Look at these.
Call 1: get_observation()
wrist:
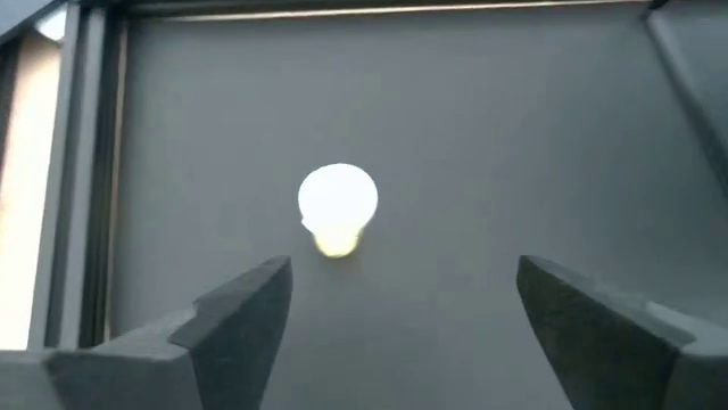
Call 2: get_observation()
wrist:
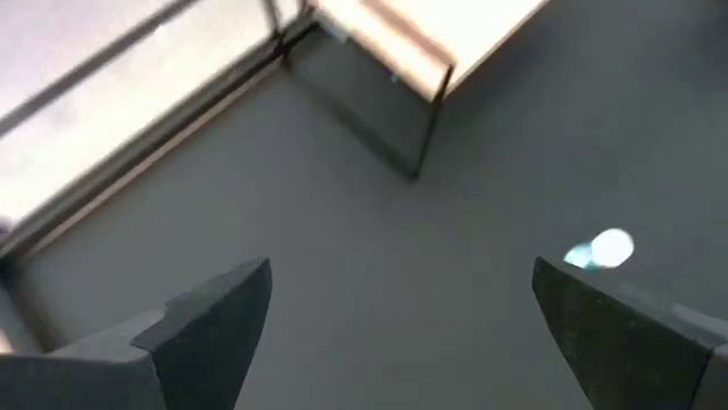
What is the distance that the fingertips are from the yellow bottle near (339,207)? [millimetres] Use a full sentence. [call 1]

The distance from the fingertips to the yellow bottle near (339,207) is 42 mm.

